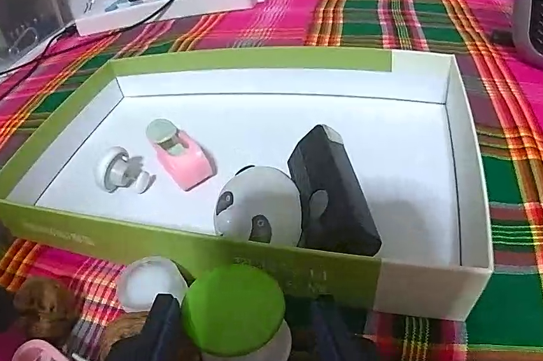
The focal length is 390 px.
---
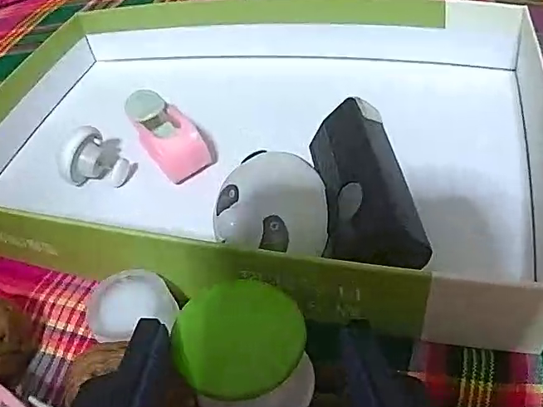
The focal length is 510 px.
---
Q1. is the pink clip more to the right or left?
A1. left

